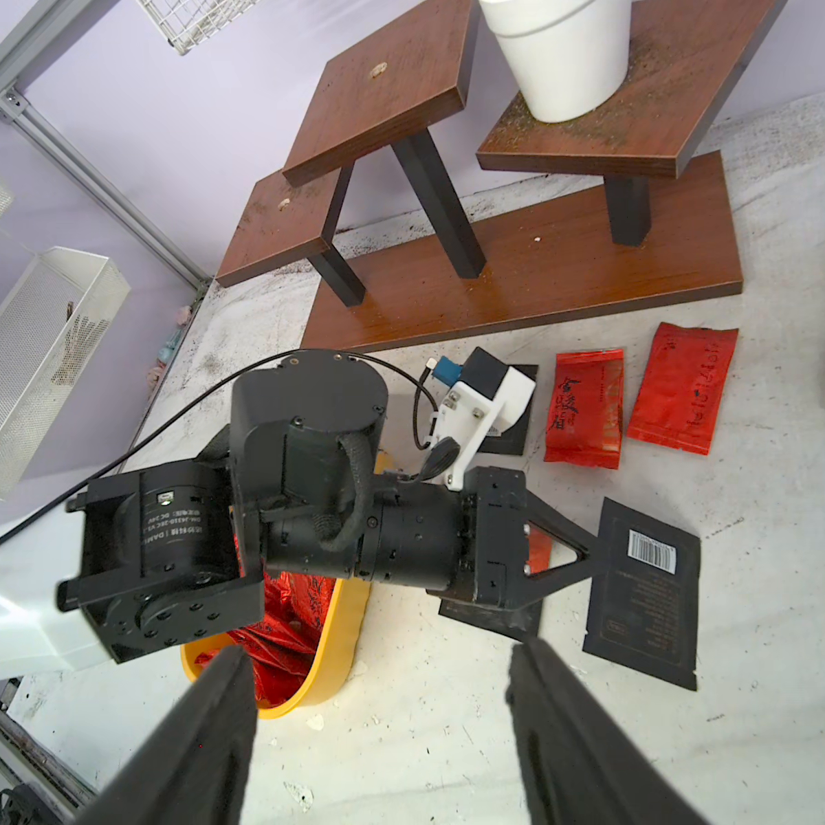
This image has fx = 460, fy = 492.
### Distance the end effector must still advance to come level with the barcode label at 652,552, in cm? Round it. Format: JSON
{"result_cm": 18}

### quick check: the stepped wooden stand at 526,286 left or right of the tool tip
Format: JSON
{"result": "right"}

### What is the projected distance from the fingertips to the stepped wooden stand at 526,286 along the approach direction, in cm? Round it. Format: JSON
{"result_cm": 41}

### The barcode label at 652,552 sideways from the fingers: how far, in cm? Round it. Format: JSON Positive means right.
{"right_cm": 19}

